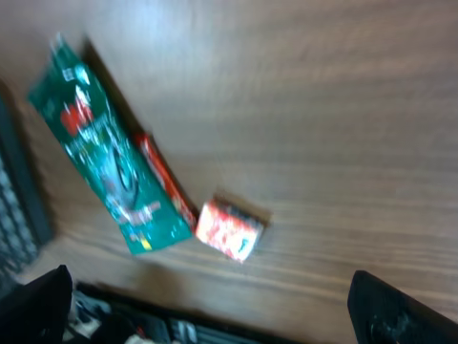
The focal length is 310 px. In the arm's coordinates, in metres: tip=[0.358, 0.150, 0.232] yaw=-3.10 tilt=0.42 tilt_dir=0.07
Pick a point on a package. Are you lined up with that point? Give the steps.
Package: pixel (67, 96)
Going straight down, the gripper lands at: (313, 109)
Gap right in the picture: about -0.309 m
Gap up in the picture: about -0.012 m (as if seen from straight overhead; perspective puts the point's pixel above the landing spot)
Picture right, in the arm's axes = (cos(yaw), sin(yaw)) = (cos(-3.10), sin(-3.10)) = (-0.999, -0.042)
Picture up, in the arm's axes = (-sin(yaw), cos(yaw)) = (0.042, -0.999)
Move = gap right * picture right + gap up * picture up = -0.309 * (-0.999, -0.042) + (-0.012) * (0.042, -0.999) = (0.308, 0.025) m
New position = tip + move = (0.358, 0.150) + (0.308, 0.025) = (0.666, 0.175) m
Length of the move = sqrt(0.308^2 + 0.025^2) = 0.309 m
Lined up (within 0.02 m)? 0.309 >= 0.02, so no
